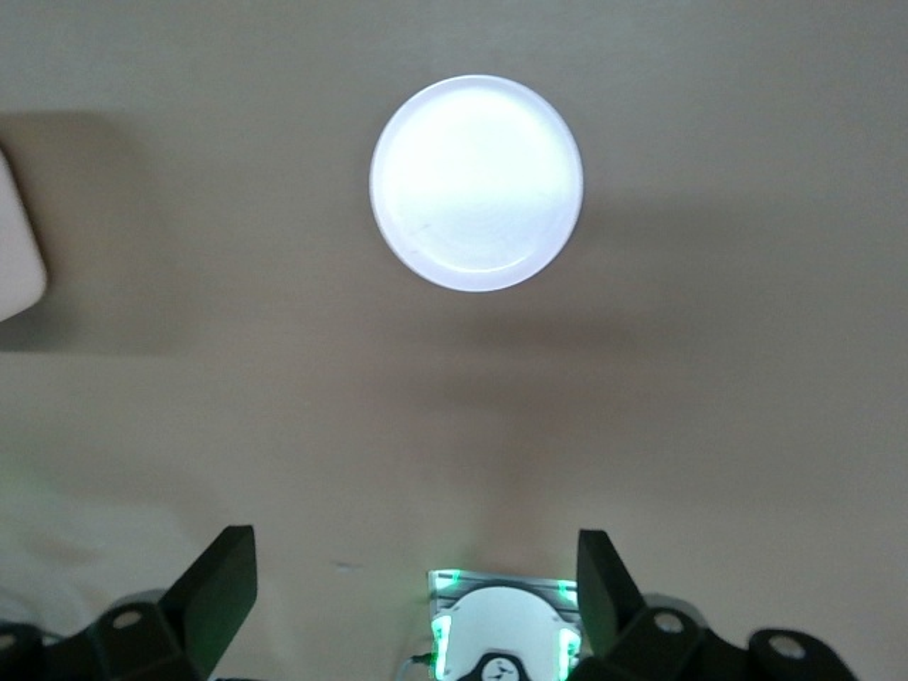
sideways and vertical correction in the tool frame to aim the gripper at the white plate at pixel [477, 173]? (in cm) Move 3 centimeters to the right and 17 centimeters up.
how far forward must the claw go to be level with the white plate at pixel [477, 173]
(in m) 0.34 meters ahead.
